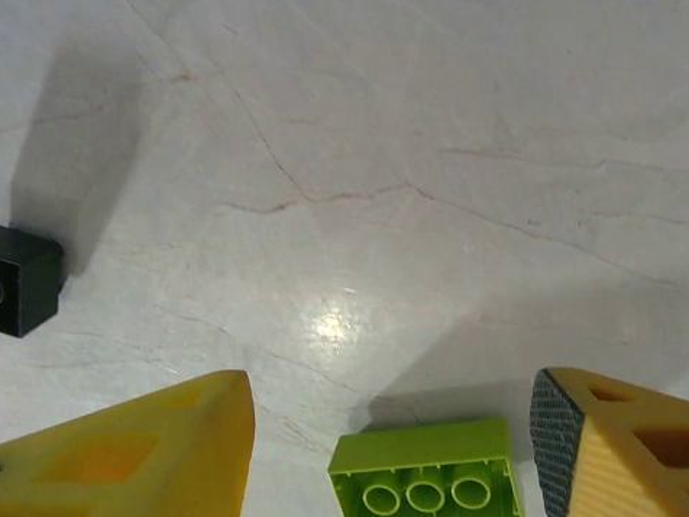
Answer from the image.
[request] Estimate how much forward motion is left before the fingertips draw level with the black cube. In cm, please. A rough figure will do.
[reply] 10
[request] How far from the tips of my gripper is the lime-green lego (cm)? A rough figure will do.
[reply] 12
[request] Relative to my fingertips, how far to the side is the black cube (cm)? A rough figure will do.
[reply] 14 left
